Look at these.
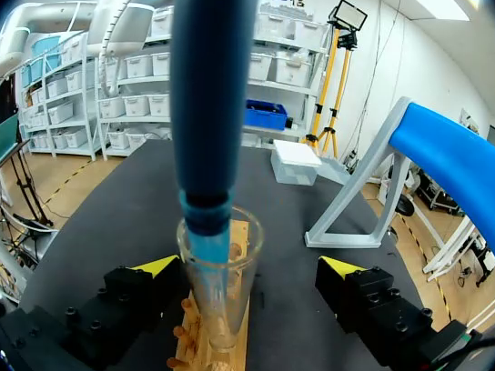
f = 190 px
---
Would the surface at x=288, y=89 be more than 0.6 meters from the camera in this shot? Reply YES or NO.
YES.

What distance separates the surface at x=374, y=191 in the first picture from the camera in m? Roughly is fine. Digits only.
2.1

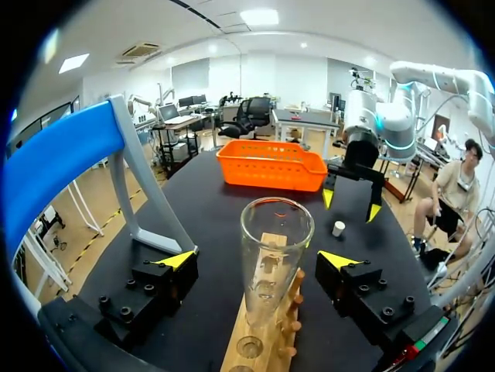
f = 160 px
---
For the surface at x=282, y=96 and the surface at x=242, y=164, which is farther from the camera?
surface at x=282, y=96

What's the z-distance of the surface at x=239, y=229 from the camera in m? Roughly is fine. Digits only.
0.3

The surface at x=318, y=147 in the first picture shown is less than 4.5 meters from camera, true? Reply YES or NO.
YES.

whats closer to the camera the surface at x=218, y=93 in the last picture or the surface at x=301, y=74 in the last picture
surface at x=301, y=74 in the last picture

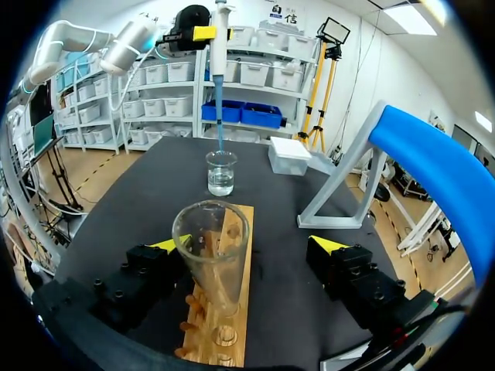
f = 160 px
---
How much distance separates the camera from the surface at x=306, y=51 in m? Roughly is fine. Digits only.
1.2

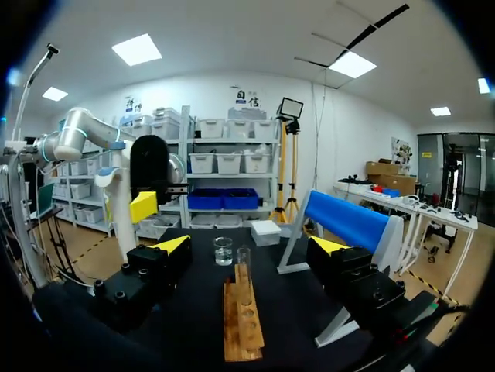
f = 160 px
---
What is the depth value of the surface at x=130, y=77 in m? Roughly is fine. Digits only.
1.8

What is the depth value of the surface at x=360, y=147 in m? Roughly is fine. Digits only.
2.7

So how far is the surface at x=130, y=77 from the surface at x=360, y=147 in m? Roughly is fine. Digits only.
4.6

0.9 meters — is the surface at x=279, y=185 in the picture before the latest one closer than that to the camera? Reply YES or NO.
YES.

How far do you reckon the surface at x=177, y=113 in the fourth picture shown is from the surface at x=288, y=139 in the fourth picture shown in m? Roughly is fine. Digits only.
1.7

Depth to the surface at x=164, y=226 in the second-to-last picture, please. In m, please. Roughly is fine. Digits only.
0.3

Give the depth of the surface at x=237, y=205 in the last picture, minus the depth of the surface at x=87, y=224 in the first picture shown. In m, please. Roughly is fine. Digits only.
1.6

